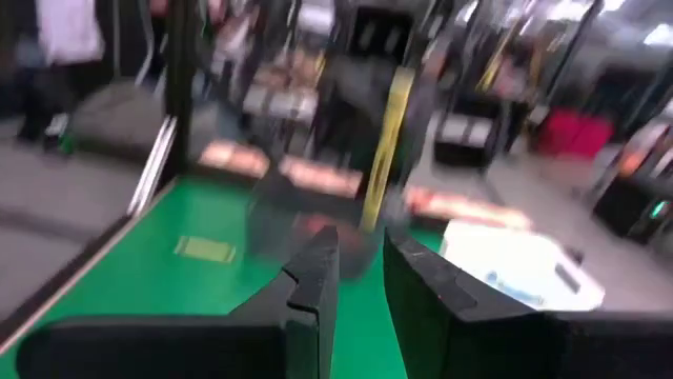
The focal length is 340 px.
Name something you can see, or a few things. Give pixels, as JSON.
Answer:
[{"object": "upright yellow stick", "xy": [384, 147]}]

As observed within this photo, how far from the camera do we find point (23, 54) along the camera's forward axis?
52.3 centimetres

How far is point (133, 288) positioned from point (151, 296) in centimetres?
2.5

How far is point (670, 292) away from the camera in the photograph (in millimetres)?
2246

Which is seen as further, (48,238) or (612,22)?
(612,22)

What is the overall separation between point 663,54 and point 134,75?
533.4 centimetres

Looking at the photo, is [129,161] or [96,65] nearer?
[129,161]

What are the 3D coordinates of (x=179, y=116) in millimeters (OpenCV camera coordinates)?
(-256, -117, 563)

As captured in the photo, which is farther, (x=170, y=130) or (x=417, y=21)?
(x=170, y=130)

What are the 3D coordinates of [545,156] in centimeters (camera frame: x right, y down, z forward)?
(276.4, -39.9, 444.5)

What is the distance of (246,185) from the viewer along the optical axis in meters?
0.639

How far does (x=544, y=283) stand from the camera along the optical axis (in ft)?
1.740

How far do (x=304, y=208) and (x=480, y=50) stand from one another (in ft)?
12.204

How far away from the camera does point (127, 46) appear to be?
3000 mm

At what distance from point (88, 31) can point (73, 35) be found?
0.138m

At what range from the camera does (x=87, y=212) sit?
0.485 m

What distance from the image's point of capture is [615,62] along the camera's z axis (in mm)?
3776

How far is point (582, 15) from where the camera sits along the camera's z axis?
12.553 ft
